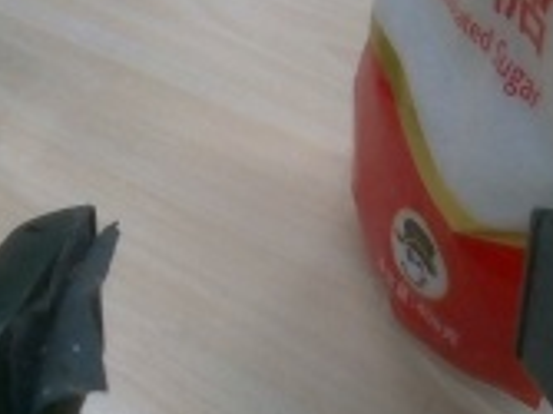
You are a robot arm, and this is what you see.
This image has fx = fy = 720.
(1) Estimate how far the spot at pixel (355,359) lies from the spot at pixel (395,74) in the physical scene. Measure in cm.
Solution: About 7.7 centimetres.
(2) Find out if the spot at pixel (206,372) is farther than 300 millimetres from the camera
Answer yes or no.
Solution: No.
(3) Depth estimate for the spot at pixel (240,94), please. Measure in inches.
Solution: About 11.2 inches.
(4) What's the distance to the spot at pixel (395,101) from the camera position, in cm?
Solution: About 17.9 centimetres.
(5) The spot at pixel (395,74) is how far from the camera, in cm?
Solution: About 18.0 centimetres.
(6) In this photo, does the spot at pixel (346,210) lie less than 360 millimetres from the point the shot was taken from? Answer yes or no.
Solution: Yes.
